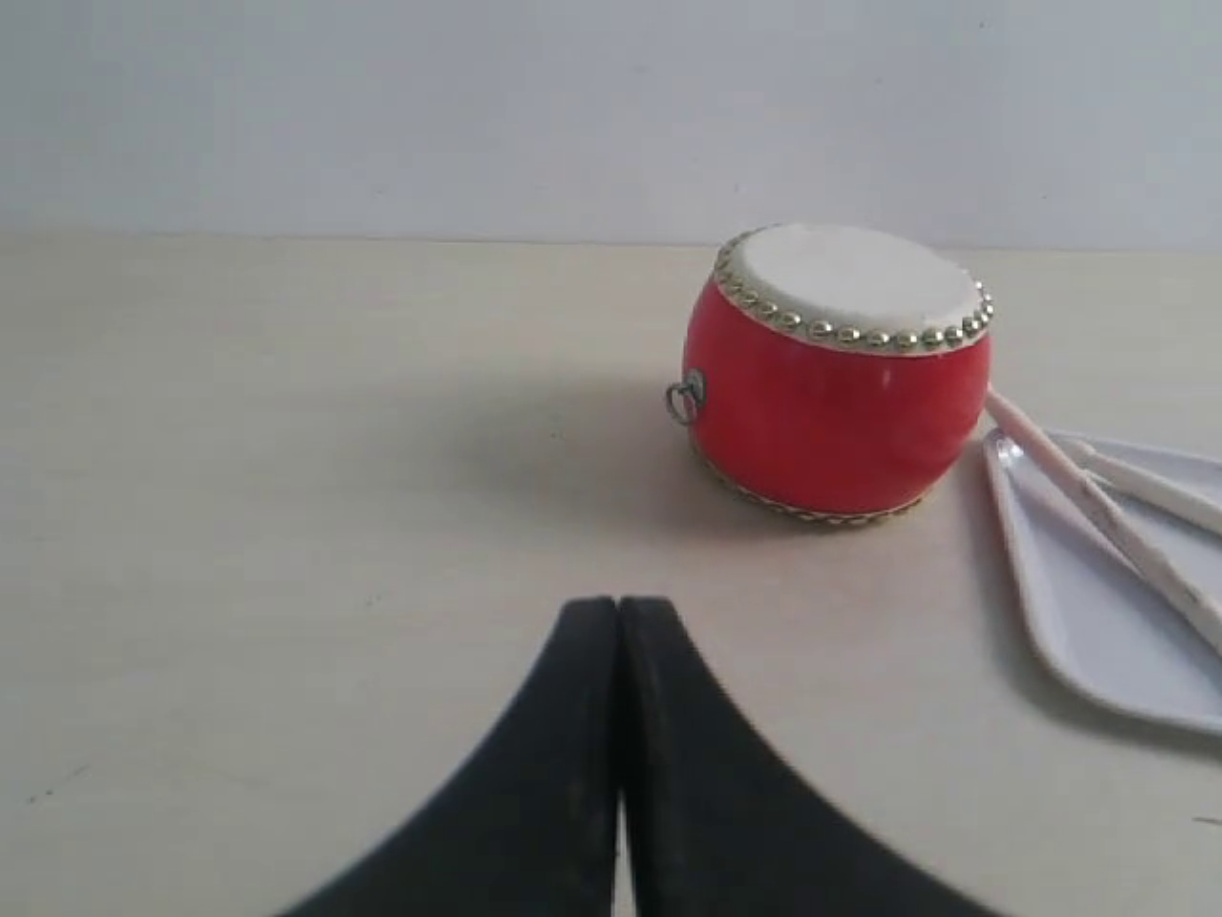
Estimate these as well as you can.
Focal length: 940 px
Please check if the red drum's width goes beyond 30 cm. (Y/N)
N
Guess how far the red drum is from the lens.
about 38.9 cm
